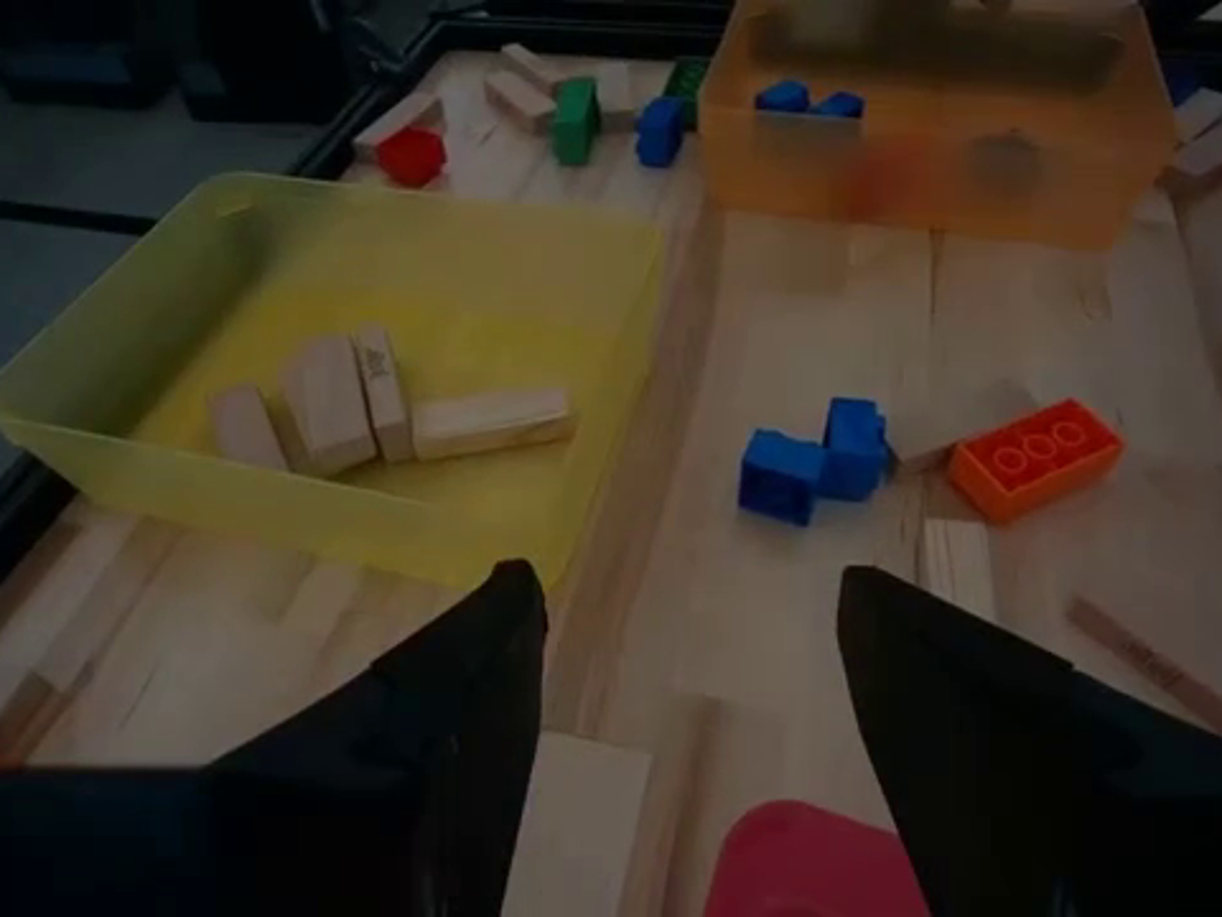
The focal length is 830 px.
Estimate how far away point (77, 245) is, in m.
2.042
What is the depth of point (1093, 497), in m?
0.357
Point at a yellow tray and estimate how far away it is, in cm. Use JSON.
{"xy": [507, 289], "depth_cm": 44.5}
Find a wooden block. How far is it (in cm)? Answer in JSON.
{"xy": [502, 419], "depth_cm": 38.3}
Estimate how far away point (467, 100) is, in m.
0.617
